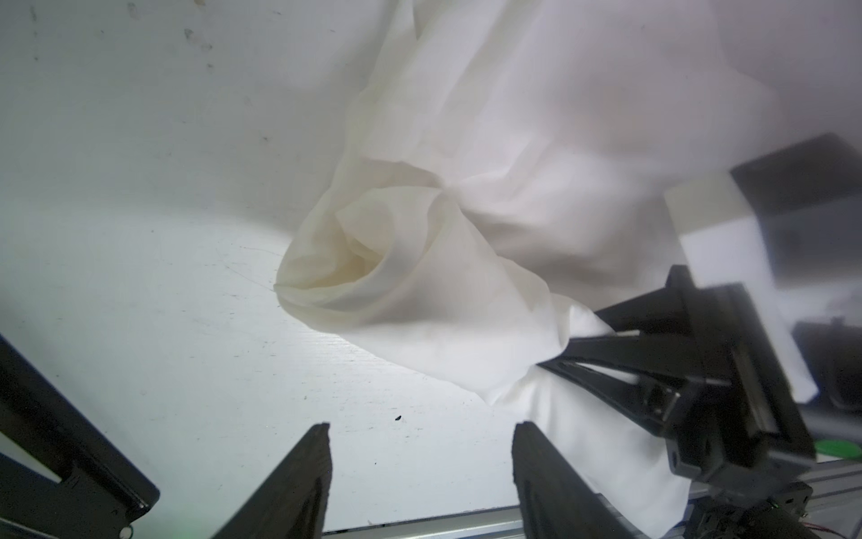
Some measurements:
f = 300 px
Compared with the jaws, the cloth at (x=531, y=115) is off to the right.
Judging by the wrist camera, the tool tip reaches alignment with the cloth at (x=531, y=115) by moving up.
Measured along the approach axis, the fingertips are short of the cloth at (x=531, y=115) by one hundred thirty-six millimetres.
